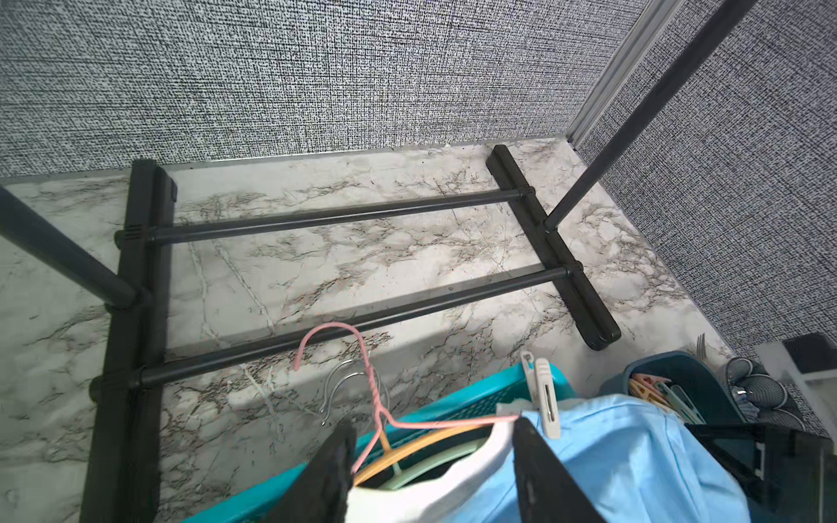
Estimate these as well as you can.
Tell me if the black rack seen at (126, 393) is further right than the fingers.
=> no
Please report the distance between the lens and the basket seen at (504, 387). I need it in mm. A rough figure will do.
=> roughly 270 millimetres
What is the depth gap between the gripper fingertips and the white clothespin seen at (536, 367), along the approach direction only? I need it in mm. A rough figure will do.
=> roughly 121 millimetres
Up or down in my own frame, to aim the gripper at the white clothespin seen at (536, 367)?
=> down
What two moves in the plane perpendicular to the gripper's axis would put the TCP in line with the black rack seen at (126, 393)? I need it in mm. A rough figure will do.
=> left 263 millimetres and down 118 millimetres
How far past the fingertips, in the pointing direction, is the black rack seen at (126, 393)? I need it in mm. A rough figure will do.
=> roughly 118 millimetres
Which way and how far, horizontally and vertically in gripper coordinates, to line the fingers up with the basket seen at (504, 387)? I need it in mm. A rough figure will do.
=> right 70 millimetres and down 127 millimetres
